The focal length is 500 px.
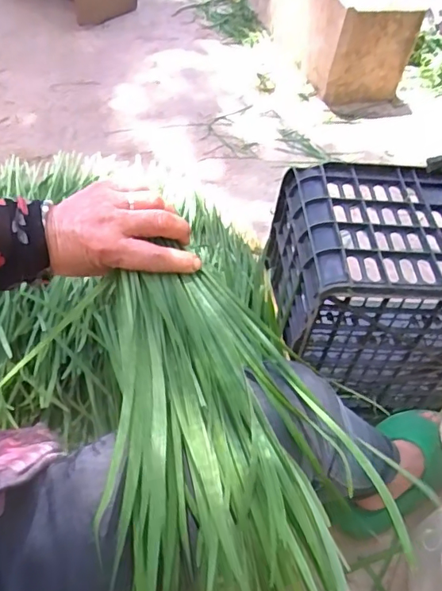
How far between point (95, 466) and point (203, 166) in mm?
1043

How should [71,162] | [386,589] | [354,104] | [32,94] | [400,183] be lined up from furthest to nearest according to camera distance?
[354,104]
[32,94]
[71,162]
[400,183]
[386,589]

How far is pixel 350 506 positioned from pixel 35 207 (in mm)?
568

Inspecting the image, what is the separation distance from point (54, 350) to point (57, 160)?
1.140ft

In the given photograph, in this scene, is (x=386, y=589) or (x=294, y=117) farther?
(x=294, y=117)

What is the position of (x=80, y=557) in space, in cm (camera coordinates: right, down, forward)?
(-9.3, 17.4, 33.3)

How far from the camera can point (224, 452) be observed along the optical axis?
14.38 inches

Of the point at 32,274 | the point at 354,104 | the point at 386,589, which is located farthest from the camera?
the point at 354,104

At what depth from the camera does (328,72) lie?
1503 millimetres

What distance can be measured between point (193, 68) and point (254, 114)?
0.296 metres

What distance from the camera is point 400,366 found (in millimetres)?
737

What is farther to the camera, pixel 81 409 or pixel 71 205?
pixel 81 409

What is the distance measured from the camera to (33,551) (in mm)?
339

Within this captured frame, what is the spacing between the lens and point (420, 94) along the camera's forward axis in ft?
5.350

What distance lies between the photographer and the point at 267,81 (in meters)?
1.592

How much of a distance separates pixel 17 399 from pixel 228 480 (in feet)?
1.599

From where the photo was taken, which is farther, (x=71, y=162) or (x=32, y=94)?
(x=32, y=94)

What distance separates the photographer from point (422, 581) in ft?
2.101

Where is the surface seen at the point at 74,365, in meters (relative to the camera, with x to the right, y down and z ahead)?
(-0.215, 0.103, 0.731)

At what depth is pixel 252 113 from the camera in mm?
1487

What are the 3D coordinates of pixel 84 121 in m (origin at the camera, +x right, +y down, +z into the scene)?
(-0.368, -0.467, 1.341)

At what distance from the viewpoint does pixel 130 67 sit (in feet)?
5.224

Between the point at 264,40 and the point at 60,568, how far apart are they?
6.157 ft
